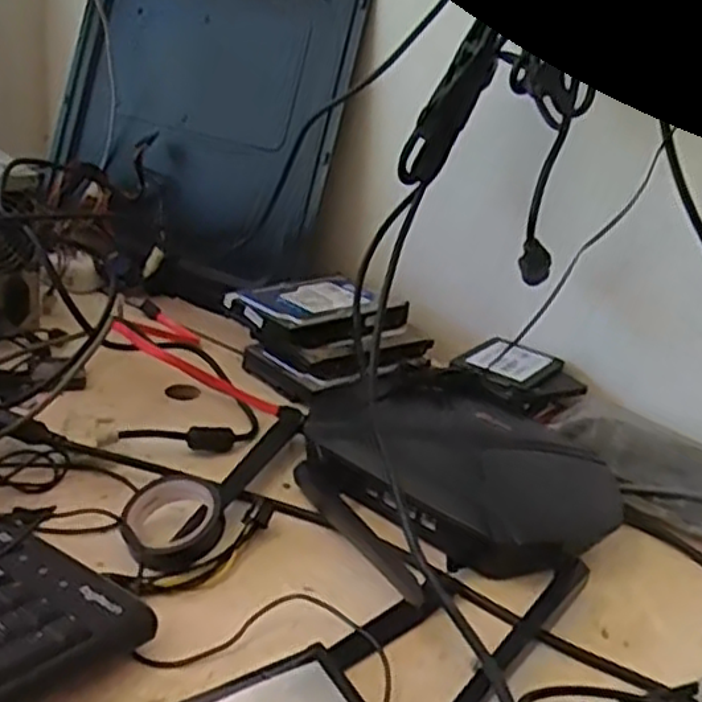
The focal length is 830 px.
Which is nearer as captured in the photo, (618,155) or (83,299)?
(618,155)

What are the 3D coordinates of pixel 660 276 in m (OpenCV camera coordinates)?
(0.238, -0.057, 0.656)

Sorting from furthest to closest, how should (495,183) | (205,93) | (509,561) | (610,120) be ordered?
(205,93), (495,183), (610,120), (509,561)

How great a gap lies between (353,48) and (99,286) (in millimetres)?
348

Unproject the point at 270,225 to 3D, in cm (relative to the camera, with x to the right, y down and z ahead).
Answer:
(-7.3, -11.4, 75.1)

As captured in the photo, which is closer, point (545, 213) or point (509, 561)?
point (509, 561)

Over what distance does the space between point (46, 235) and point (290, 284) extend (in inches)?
9.38

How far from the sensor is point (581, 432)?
62.4 centimetres

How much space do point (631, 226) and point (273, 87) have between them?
13.77 inches

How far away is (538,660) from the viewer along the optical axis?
44.6 cm

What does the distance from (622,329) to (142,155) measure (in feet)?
1.563

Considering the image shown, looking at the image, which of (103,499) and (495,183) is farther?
(495,183)

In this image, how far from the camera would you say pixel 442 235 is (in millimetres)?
712

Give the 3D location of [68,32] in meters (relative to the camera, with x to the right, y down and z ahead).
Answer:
(-0.325, -0.366, 0.943)

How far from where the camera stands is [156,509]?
501 millimetres

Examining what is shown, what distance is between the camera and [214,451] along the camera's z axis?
0.599 m

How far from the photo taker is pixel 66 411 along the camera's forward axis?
1.848ft

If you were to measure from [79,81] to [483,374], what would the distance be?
20.90 inches

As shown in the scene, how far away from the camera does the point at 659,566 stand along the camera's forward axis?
543 mm

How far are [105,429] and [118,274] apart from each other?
0.290 metres

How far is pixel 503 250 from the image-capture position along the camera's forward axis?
70.7 cm

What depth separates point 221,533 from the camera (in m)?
0.494

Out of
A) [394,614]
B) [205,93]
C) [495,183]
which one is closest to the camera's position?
[394,614]
